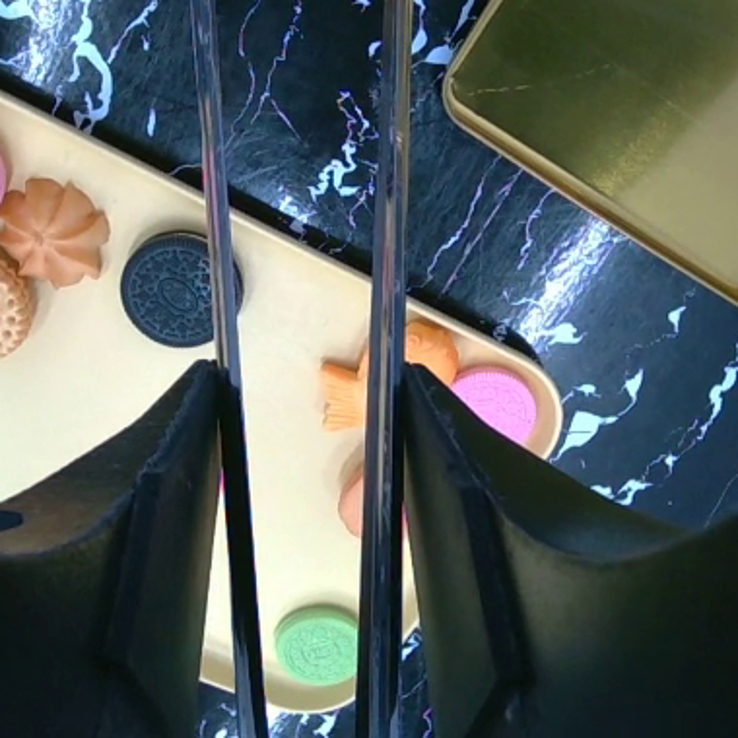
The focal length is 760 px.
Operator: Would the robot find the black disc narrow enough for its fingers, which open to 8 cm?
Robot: yes
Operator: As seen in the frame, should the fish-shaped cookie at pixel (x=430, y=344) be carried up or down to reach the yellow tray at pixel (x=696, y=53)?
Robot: up
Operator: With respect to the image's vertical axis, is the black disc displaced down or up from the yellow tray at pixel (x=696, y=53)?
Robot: down
